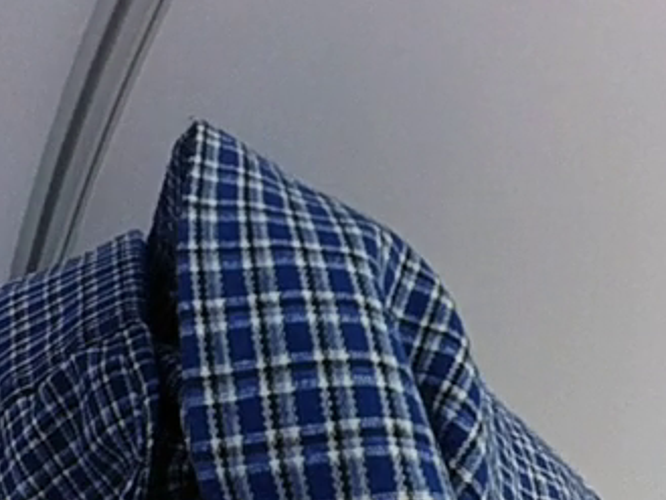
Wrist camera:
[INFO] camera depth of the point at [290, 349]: 9.4 cm
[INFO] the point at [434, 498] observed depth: 8.4 cm
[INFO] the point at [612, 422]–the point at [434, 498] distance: 42.1 cm
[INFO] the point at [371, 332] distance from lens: 9.7 cm
